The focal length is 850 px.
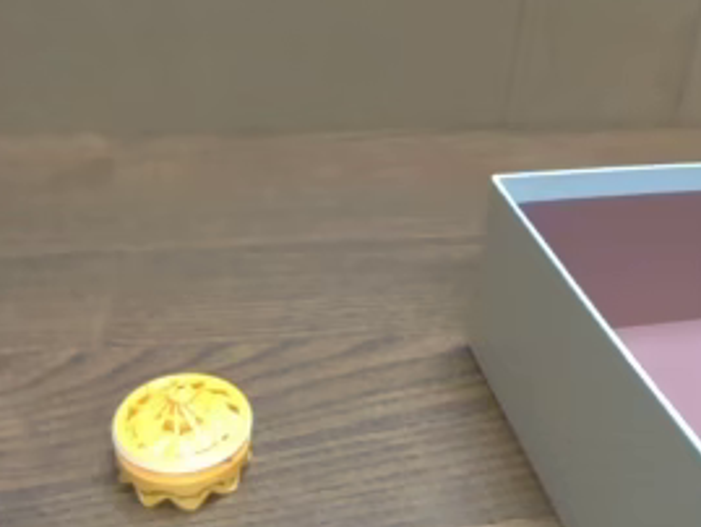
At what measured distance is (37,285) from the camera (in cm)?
44.1

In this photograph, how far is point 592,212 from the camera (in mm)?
376

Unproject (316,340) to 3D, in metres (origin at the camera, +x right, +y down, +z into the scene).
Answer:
(-0.015, 0.036, 0.411)

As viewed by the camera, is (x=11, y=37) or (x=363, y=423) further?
(x=11, y=37)

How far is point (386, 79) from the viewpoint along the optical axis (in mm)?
606

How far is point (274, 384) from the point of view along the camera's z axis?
382mm

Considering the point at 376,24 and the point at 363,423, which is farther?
the point at 376,24

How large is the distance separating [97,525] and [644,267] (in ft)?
0.868

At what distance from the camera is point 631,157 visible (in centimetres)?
60.8

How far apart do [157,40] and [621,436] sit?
425mm

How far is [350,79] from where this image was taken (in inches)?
23.71

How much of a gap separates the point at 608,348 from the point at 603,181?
12.0 centimetres

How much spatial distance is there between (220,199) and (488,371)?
0.220 metres

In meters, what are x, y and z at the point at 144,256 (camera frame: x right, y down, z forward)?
(-0.110, -0.004, 0.466)

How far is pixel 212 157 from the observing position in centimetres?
57.5

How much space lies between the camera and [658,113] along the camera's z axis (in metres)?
0.650

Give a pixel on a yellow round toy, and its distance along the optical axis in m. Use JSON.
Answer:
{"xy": [183, 436], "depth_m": 0.319}

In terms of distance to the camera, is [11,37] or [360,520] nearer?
[360,520]
